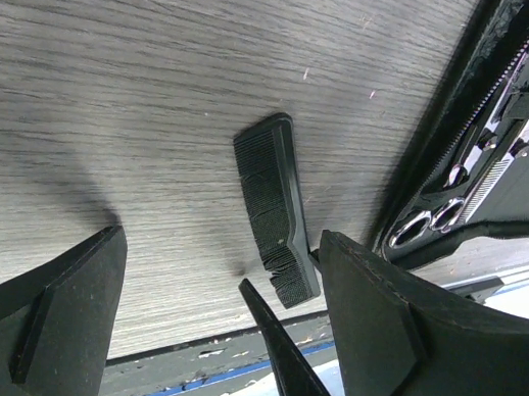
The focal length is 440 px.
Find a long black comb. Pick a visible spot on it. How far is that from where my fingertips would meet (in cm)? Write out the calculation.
Where the fingertips would meet: at (219, 236), depth ≈ 14.9 cm
Long black comb: at (262, 144), depth ≈ 14.9 cm
Ahead = object depth - fingertip depth = 14.9 - 14.9 = 0.0 cm
Right of the fingertips ≈ 1.5 cm
Down from the fingertips ≈ -3.1 cm
Straight-line distance = √(ahead² + right² + down²) = √(0.0² + 1.5² + (-3.1)²) = 3.4 cm
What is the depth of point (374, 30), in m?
0.13
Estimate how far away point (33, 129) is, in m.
0.11
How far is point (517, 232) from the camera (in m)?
0.30
